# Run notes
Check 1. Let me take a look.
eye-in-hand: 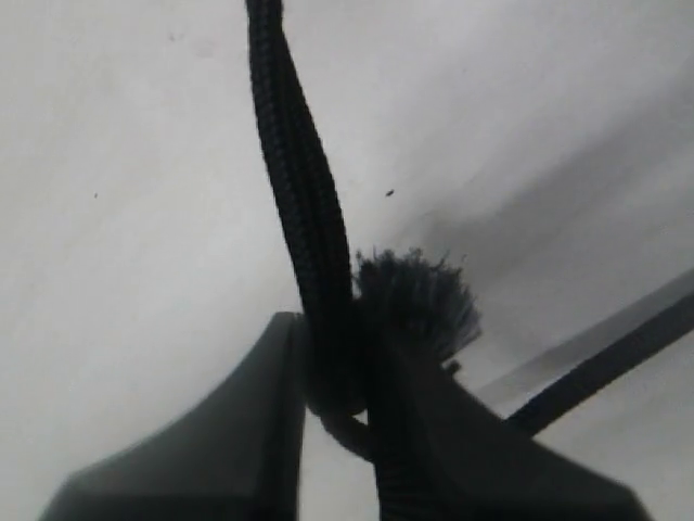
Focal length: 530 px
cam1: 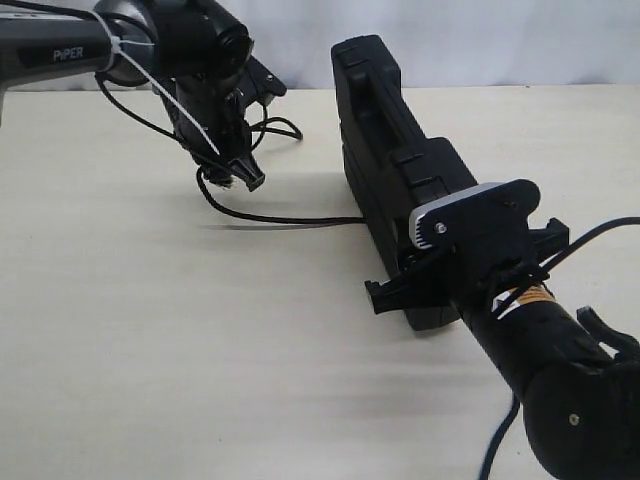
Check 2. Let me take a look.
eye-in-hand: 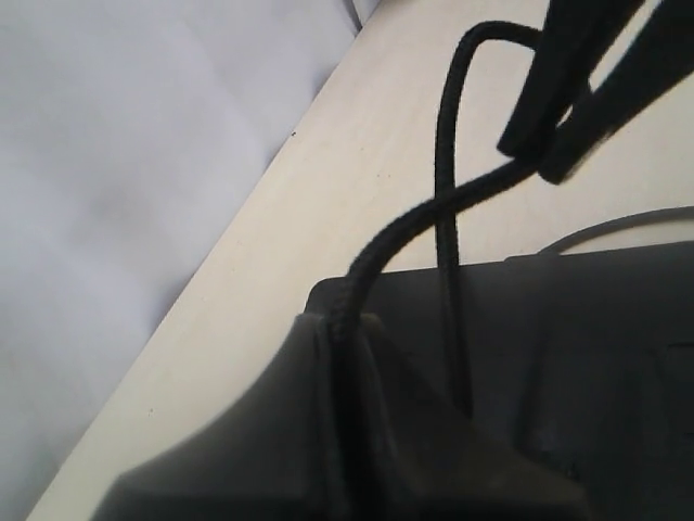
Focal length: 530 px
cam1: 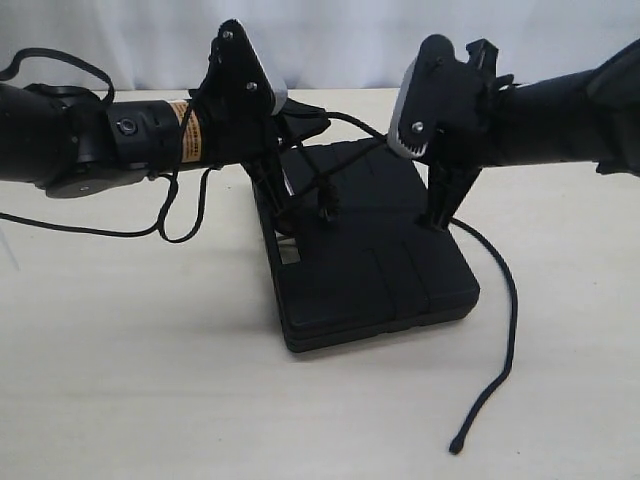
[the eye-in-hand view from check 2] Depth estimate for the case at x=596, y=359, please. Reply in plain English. The depth at the case at x=596, y=359 is 23 centimeters.
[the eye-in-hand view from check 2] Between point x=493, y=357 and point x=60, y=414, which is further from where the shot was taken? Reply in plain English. Ranking point x=60, y=414 and point x=493, y=357 by depth, the farther comes out as point x=60, y=414.
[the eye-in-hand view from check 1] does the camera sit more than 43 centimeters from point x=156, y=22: no
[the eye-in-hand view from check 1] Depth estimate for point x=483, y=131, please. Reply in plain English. The picture puts point x=483, y=131 at a depth of 16 centimeters.
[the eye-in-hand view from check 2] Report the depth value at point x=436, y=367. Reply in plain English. From where the picture was taken, point x=436, y=367 is about 26 centimeters away.
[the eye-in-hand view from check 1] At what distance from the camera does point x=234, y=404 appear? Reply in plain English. The camera is separated from point x=234, y=404 by 8 centimeters.
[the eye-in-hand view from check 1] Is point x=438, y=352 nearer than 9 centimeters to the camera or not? no
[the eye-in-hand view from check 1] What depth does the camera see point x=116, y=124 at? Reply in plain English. The depth at point x=116, y=124 is 22 centimeters.
